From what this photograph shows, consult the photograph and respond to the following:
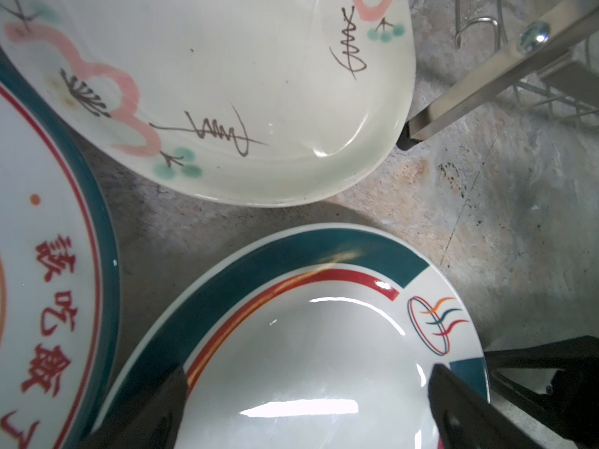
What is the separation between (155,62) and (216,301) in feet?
0.337

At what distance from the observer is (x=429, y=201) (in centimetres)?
17.8

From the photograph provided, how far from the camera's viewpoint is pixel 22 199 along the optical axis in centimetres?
9.1

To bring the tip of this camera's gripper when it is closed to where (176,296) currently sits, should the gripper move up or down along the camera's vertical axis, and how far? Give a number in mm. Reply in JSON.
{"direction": "up", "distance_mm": 22}

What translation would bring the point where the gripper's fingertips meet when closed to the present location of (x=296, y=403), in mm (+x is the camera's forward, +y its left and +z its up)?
(32, 3, -31)

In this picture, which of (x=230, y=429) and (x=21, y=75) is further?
(x=230, y=429)

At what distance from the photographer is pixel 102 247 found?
0.095m

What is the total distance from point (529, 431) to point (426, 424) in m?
0.116

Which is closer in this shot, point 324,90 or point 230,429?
point 230,429

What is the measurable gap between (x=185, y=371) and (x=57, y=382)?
4.0 cm

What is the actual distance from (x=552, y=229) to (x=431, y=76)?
7.03 inches

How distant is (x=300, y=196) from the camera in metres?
0.118

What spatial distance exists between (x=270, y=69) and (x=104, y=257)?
0.374 ft

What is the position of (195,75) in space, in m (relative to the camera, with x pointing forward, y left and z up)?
(0.123, 0.049, 0.066)

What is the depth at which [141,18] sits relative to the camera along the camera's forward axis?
11.6cm

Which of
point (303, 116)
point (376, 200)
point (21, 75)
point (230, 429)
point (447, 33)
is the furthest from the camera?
point (447, 33)

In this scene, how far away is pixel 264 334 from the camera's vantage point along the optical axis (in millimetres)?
120

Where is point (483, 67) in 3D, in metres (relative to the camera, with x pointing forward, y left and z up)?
(0.116, -0.086, 0.068)

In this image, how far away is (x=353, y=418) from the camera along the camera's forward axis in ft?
0.443

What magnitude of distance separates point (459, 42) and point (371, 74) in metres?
0.114

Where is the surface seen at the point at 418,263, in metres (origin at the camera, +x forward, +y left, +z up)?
(0.137, -0.066, -0.020)

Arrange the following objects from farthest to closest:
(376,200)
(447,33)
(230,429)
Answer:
(447,33), (376,200), (230,429)

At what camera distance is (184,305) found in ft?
0.319

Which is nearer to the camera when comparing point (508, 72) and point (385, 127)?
point (508, 72)

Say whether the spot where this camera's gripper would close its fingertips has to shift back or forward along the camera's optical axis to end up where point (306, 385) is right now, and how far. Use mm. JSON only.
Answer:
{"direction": "forward", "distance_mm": 35}

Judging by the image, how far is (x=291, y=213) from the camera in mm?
140

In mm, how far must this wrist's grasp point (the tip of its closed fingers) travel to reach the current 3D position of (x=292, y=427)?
51
